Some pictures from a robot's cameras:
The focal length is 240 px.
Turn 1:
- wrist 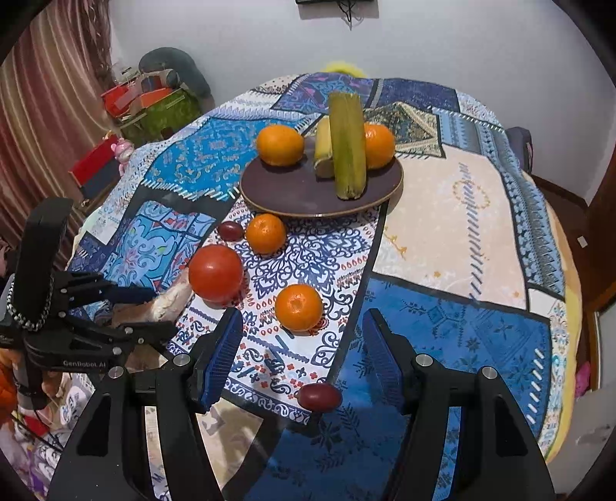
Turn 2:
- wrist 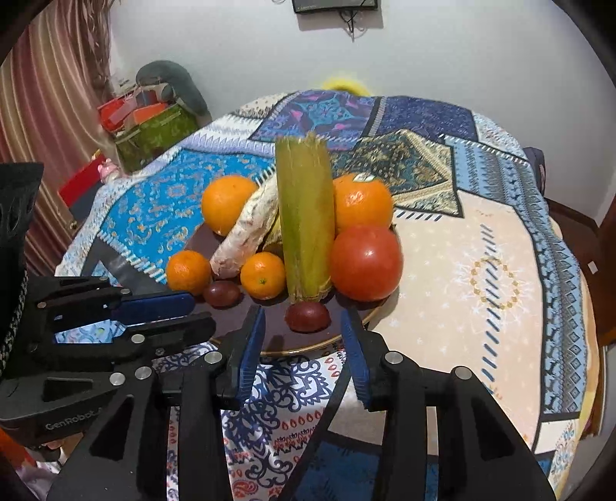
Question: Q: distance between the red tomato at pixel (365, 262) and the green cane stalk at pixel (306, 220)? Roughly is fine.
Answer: Approximately 43 millimetres.

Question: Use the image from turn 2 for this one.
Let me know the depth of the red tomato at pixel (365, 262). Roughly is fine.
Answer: Approximately 134 millimetres.

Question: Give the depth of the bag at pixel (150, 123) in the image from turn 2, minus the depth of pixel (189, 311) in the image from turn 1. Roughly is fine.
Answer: 849 millimetres.

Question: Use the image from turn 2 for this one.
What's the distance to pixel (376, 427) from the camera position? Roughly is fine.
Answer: Approximately 113 millimetres.

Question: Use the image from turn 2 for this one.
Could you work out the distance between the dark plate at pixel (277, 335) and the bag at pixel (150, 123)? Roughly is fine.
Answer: Approximately 1499 millimetres.

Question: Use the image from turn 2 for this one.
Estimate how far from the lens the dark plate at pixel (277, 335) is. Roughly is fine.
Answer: Approximately 152 millimetres.

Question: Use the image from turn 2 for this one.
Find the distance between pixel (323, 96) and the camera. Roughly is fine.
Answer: Approximately 457 millimetres.

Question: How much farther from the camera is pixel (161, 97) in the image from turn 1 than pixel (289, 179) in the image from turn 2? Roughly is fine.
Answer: 929 millimetres.

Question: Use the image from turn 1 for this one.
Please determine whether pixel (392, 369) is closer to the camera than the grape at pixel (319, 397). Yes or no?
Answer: Yes.

